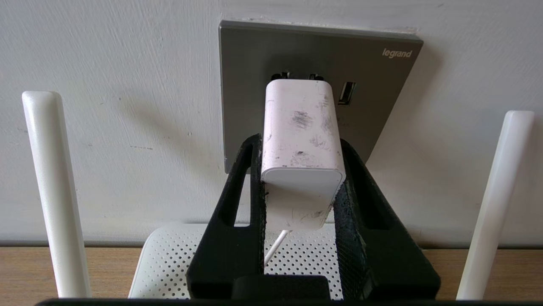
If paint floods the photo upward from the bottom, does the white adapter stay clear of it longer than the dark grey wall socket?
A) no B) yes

A

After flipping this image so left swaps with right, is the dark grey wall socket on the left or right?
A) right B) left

B

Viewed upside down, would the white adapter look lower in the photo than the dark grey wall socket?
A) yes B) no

B

